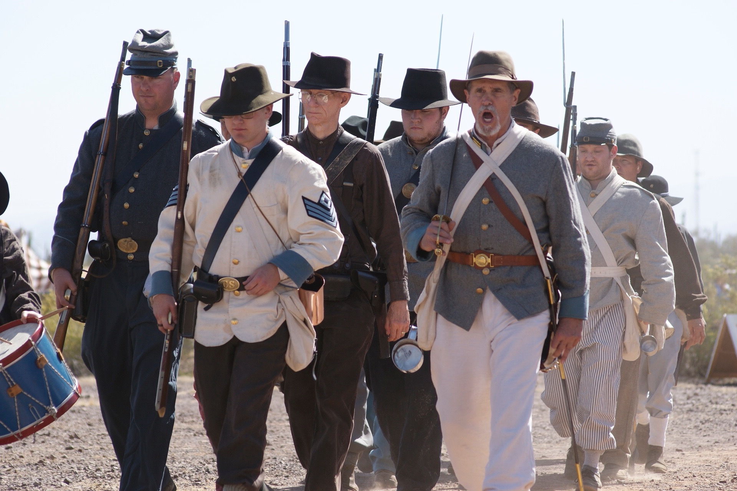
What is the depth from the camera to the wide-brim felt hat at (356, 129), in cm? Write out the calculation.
Opposite edges: (341, 124), (367, 124)
Real span across the view ~ 12.7 cm
Span in the image = 367 - 341 = 26 px
Focal length ~ 4130 px
Distance = focal length * real span / span in the image = 4130 * 12.7 / 26 = 2017.3 cm
